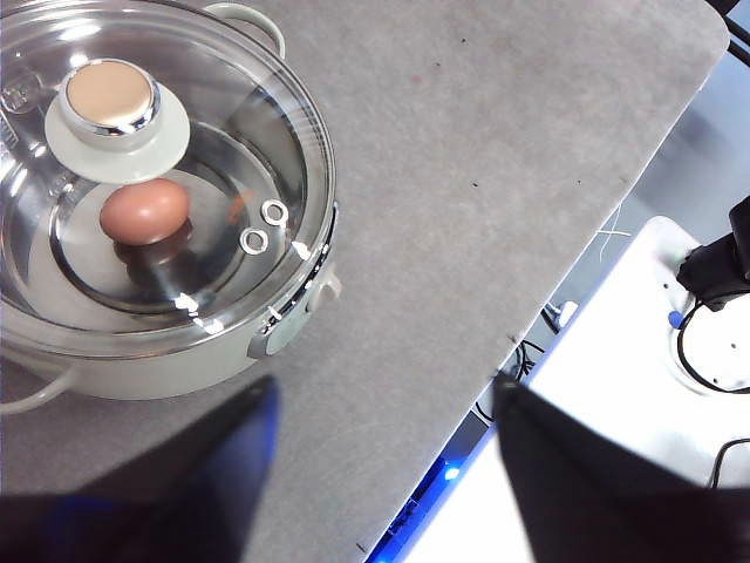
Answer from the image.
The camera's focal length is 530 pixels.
depth of the pot at 177,353	0.287m
gripper advance to level with the reddish-brown egg at 144,211	0.230m
gripper lateral delta to the reddish-brown egg at 144,211	Left: 0.157m
the pot at 177,353 horizontal side vs hand	Left
